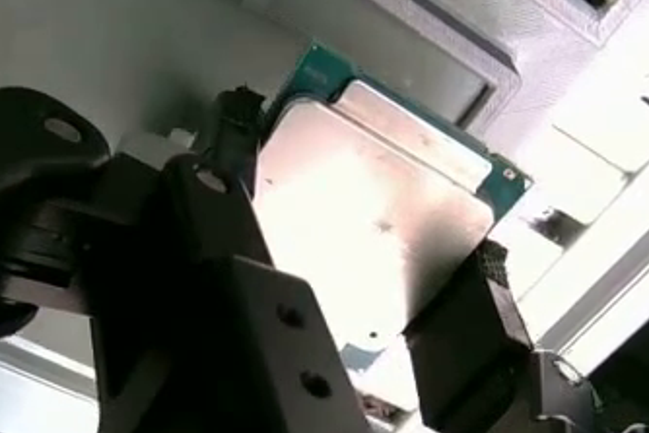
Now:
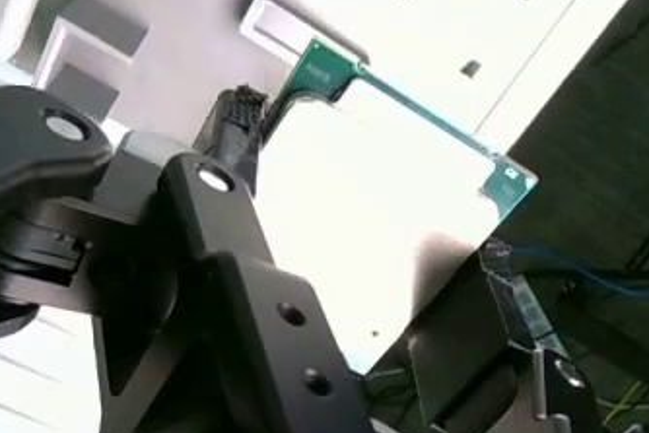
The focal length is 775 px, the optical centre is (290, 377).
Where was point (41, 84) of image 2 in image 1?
out of view
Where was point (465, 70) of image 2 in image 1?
[559, 235]
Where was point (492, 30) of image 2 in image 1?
[615, 172]
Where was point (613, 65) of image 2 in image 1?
out of view
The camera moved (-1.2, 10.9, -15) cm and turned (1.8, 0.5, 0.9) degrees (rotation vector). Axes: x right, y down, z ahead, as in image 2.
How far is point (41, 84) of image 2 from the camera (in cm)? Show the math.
Same point in image 1: out of view, so can't triangulate
Depth by eye ≈ 32.3 cm
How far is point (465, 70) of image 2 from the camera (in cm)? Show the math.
Same point in image 1: (559, 235)
Lens distortion: small
Without the rotation = (559, 235) rotated by (-1.8, -0.5, -0.9) degrees = (548, 256)
Shift in y = 256 - 70 = 186 px
Pixels from centre = 256 - 377 = -121 px
Depth = (focal length * move down - pixels from centre * move ahead) / shift = (775 * 10.9 - (-121) * (-15)) / 186 = (8447.5 - 1815) / 186 = 6632.5 / 186 = 35.7 cm
